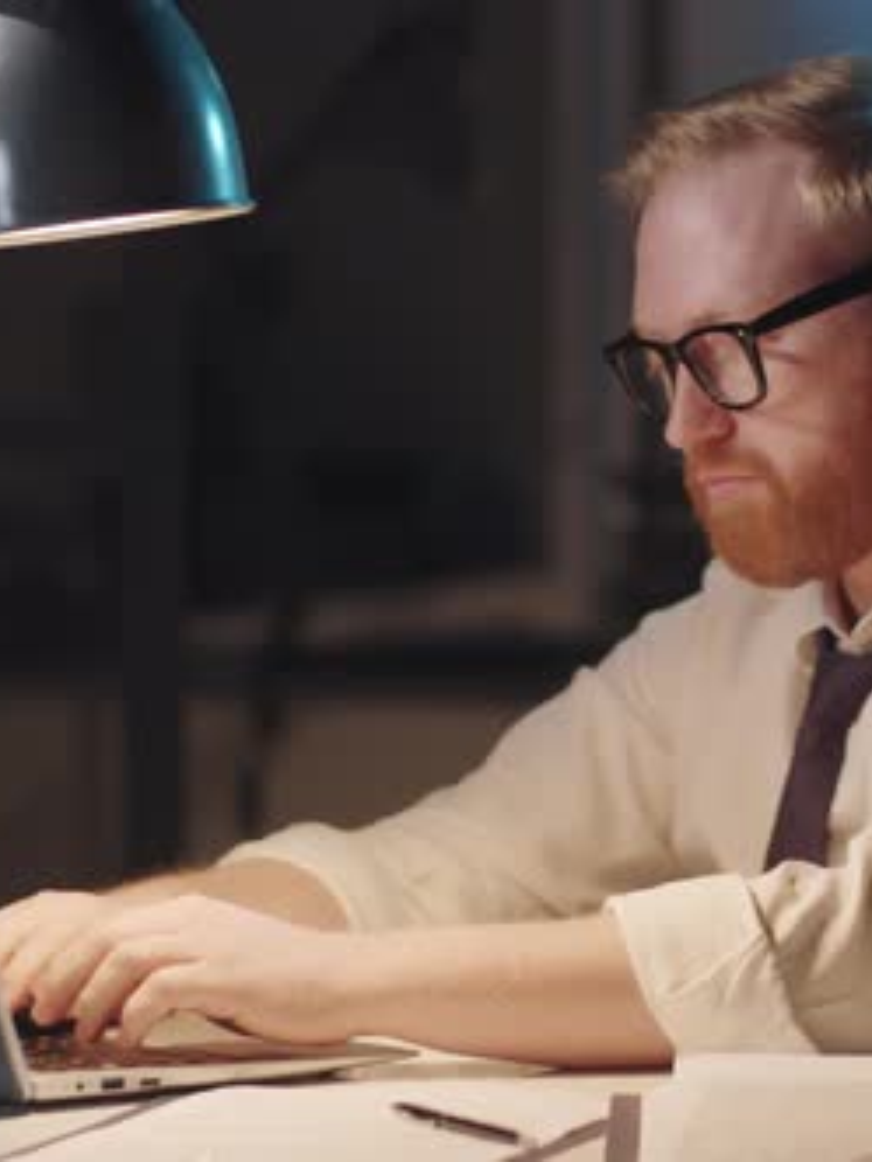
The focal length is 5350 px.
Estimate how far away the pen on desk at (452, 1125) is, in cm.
223.4
